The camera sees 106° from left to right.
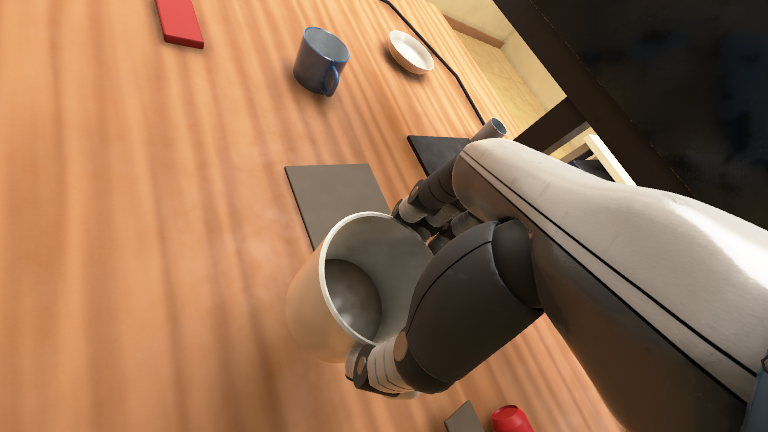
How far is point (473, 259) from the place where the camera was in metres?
0.101

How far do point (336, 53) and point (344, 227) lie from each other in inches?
22.01

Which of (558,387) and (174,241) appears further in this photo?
(558,387)

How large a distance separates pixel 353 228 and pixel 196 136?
1.164 ft

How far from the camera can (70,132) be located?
1.199 ft

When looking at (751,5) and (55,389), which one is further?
(751,5)

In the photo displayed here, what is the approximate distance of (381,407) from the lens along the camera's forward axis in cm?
39.6

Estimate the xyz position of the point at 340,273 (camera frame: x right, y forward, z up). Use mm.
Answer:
(-46, 308, -61)

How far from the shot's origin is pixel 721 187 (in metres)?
0.383

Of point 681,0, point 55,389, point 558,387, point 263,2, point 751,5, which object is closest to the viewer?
point 55,389

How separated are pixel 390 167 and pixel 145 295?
475 mm

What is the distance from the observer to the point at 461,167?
15.2cm

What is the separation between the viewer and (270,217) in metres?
0.447

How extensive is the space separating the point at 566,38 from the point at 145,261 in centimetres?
70.7

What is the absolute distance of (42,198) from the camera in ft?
1.053

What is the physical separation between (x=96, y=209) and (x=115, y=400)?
0.694 feet

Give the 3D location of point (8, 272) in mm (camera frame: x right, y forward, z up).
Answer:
(-365, 282, -55)

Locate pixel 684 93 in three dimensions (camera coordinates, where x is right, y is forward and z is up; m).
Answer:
(0.412, 0.397, 0.168)

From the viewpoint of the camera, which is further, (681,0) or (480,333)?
(681,0)

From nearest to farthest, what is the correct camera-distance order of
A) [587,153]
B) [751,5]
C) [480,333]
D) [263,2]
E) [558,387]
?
[480,333] → [751,5] → [558,387] → [263,2] → [587,153]

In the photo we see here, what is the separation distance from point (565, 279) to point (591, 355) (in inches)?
0.76

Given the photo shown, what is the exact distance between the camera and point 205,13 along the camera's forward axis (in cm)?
58.9

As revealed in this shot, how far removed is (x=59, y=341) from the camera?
27.7 centimetres
